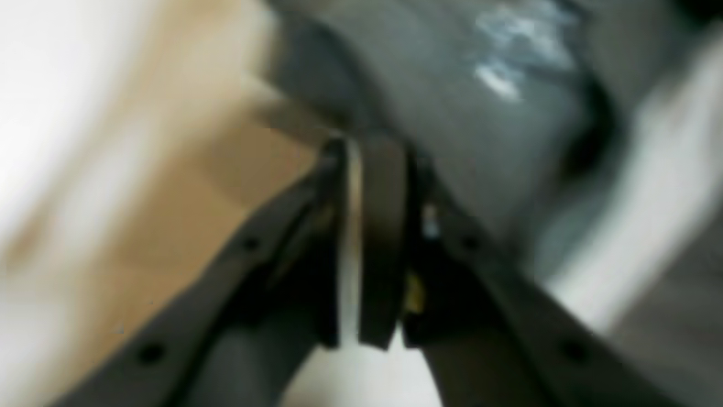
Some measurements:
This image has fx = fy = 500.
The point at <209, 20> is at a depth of 151mm.
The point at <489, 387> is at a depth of 74mm.
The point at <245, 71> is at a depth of 160mm.
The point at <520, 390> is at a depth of 64mm.
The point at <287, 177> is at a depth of 176mm.
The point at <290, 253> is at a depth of 90mm.
